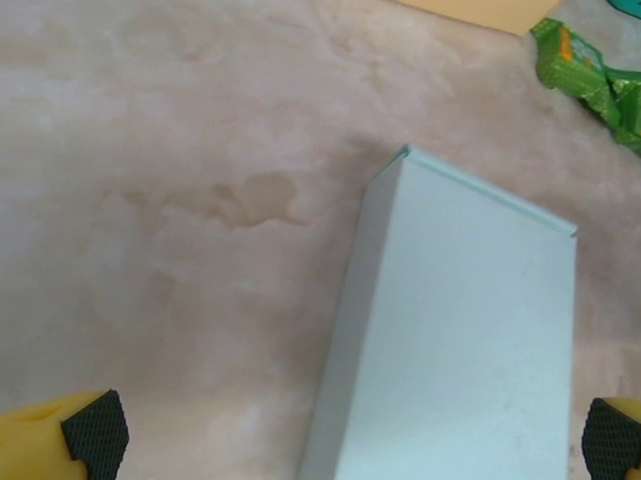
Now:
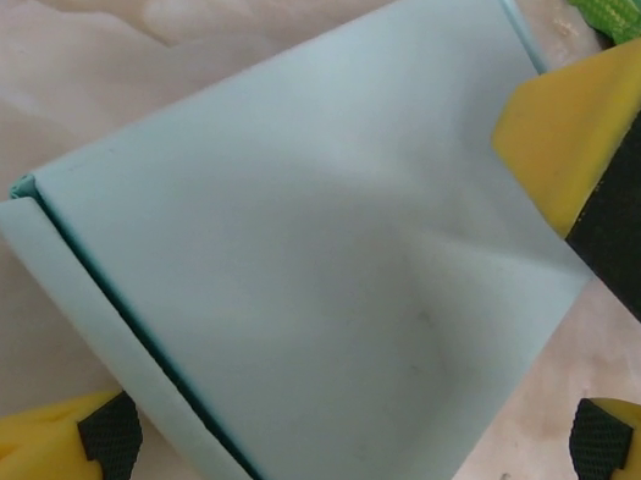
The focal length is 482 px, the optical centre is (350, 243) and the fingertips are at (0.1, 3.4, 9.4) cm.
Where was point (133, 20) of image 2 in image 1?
[285, 217]
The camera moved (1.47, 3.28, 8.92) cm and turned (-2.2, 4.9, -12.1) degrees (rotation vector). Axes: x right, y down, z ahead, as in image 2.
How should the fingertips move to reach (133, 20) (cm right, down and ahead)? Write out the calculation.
Same point in image 1: (285, 217)
Lens distortion: small
Corrected for the turn = (285, 217) rotated by (2.2, -4.9, 12.1) degrees = (251, 180)
Parallax in y = 180 - 20 = 160 px
Pixels from centre = 180 - 243 = -63 px
Depth = (focal length × move down - pixels from centre × move ahead) / parallax = (482 × 3.28 - (-63) × 8.92) / 160 = (1580.96 - (-561.96)) / 160 = 2142.92 / 160 = 13.4 cm
Right of the camera = (x - centre x) × depth / focal length = (133 - 350) × 13.4 / 482 = -6.0 cm
Down from the camera = (y - centre y) × depth / focal length = (20 - 243) × 13.4 / 482 = -6.2 cm
From the fingertips = (right, down, depth) - fingertips = (-6.0, -6.2, 13.4) - (0.1, 3.4, 9.4) = (-6.1, -9.6, 4.0) cm
Is that point where the fingertips would close? no
